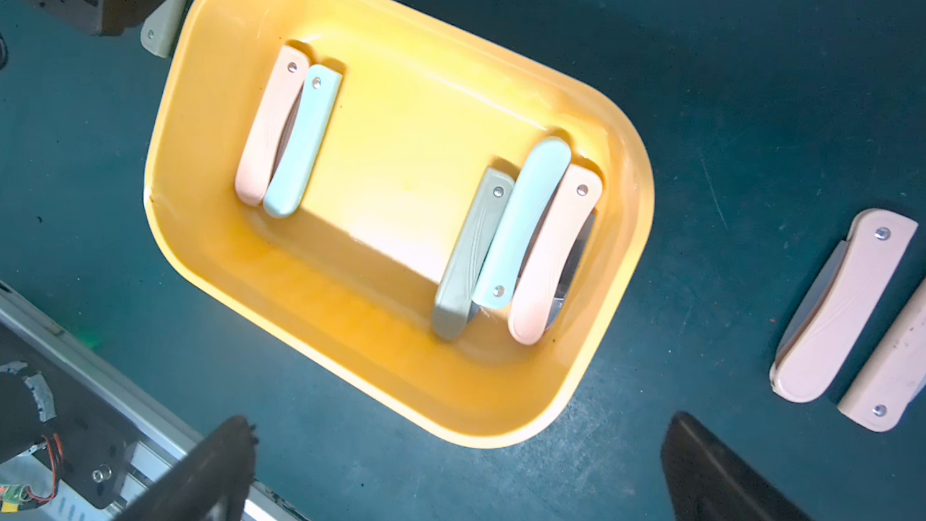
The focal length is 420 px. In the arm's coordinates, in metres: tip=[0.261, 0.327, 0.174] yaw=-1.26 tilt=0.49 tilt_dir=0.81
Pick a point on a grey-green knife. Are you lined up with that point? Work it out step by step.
Grey-green knife: at (470, 257)
Spot straight below the gripper: (509, 291)
Gap right in the image ~ -0.024 m
Gap up in the image ~ 0.017 m
Image right, in the arm's axes = (cos(yaw), sin(yaw)) = (cos(-1.26), sin(-1.26)) = (0.306, -0.952)
Image up, in the arm's axes = (-sin(yaw), cos(yaw)) = (0.952, 0.306)
Move = gap right * image right + gap up * image up = -0.024 * (0.306, -0.952) + 0.017 * (0.952, 0.306) = (0.009, 0.028) m
Goal = tip + move = (0.261, 0.327) + (0.009, 0.028) = (0.270, 0.355) m
Distance to move = sqrt(0.009**2 + 0.028**2) = 0.029 m
Lined up (within 0.02 m)? 0.029 >= 0.02, so no
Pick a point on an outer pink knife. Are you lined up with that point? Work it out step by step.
Outer pink knife: at (841, 311)
Spot straight below the gripper: (509, 291)
Gap right in the image ~ 0.162 m
Gap up in the image ~ 0.000 m
Image right, in the arm's axes = (cos(yaw), sin(yaw)) = (cos(-1.26), sin(-1.26)) = (0.306, -0.952)
Image up, in the arm's axes = (-sin(yaw), cos(yaw)) = (0.952, 0.306)
Move = gap right * image right + gap up * image up = 0.162 * (0.306, -0.952) + 0.000 * (0.952, 0.306) = (0.050, -0.154) m
Goal = tip + move = (0.261, 0.327) + (0.050, -0.154) = (0.311, 0.173) m
Distance to move = sqrt(0.050**2 + (-0.154)**2) = 0.162 m
Lined up (within 0.02 m)? 0.162 >= 0.02, so no
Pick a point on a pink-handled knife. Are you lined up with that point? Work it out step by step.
Pink-handled knife: at (268, 135)
Spot straight below the gripper: (509, 291)
Gap right in the image ~ -0.155 m
Gap up in the image ~ 0.087 m
Image right, in the arm's axes = (cos(yaw), sin(yaw)) = (cos(-1.26), sin(-1.26)) = (0.306, -0.952)
Image up, in the arm's axes = (-sin(yaw), cos(yaw)) = (0.952, 0.306)
Move = gap right * image right + gap up * image up = -0.155 * (0.306, -0.952) + 0.087 * (0.952, 0.306) = (0.035, 0.174) m
Goal = tip + move = (0.261, 0.327) + (0.035, 0.174) = (0.296, 0.501) m
Distance to move = sqrt(0.035**2 + 0.174**2) = 0.177 m
Lined up (within 0.02 m)? 0.177 >= 0.02, so no
